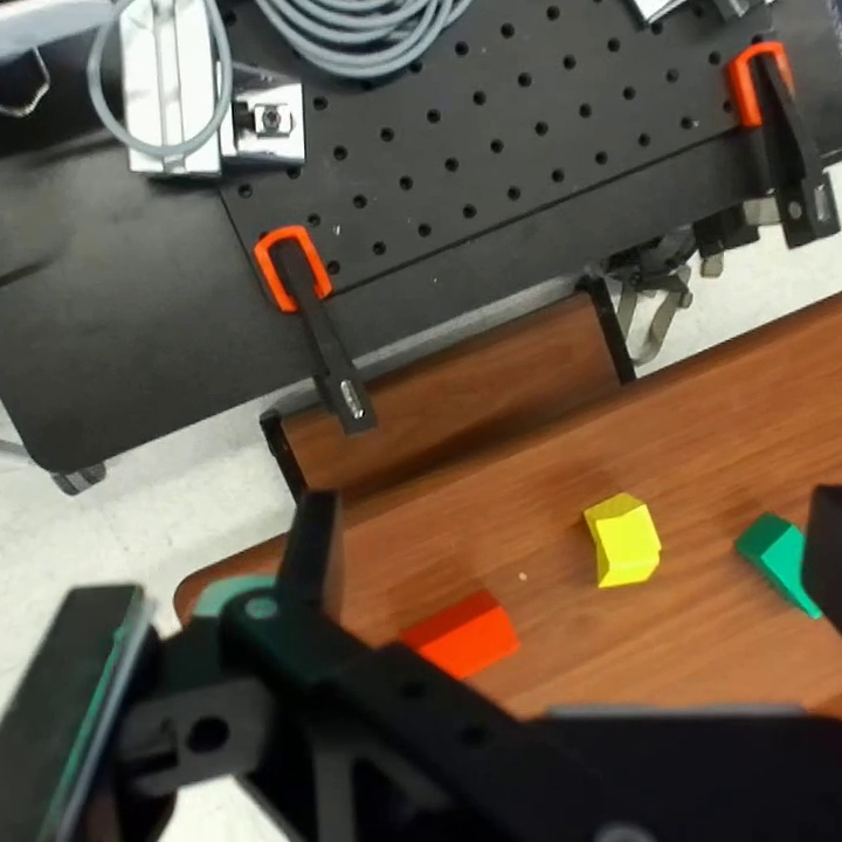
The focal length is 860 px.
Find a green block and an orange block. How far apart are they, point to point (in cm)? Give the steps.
Green block: pixel (768, 542), depth ≈ 52.2 cm
Orange block: pixel (462, 639), depth ≈ 48.4 cm
Difference in the image plane ≈ 19.4 cm
Depth difference = 52.2 - 48.4 = 3.8 cm
Distance = √(difference in the image plane² + depth difference²) = √(19.4² + 3.8²) = 19.8 cm
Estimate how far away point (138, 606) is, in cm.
11.1
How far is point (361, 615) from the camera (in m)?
0.491
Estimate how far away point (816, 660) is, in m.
0.572
